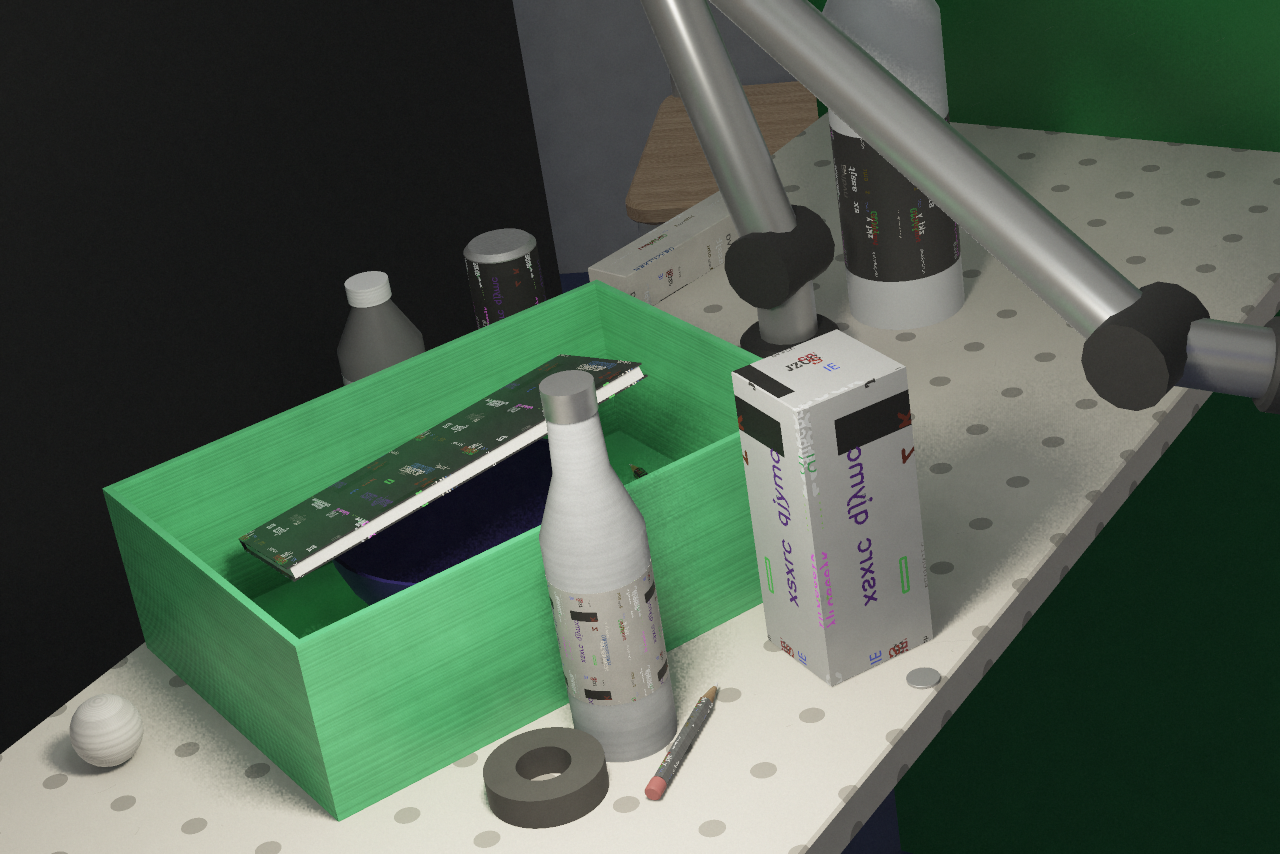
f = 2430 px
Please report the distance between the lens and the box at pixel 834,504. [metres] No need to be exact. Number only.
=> 1.4
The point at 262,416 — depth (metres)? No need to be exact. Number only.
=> 2.2
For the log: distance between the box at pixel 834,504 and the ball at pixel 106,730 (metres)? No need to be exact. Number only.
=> 0.5
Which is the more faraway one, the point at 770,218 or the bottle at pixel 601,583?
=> point at 770,218
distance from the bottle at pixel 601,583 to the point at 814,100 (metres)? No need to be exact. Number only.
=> 2.2
